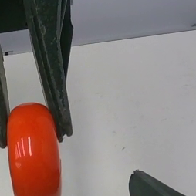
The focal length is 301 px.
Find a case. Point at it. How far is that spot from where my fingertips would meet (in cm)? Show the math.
Where the fingertips would meet: pixel (52, 176), depth ≈ 14.9 cm
Case: pixel (35, 157), depth ≈ 11.2 cm
Forward = object depth − fingertip depth = 11.2 − 14.9 = -3.7 cm
Right of the fingertips ≈ -0.6 cm
Down from the fingertips ≈ -1.1 cm
Total distance = √(forward² + right² + down²) = √((-3.7)² + (-0.6)² + (-1.1)²) = 3.9 cm
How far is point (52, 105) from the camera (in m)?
0.13
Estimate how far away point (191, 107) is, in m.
0.51
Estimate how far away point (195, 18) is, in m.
0.71
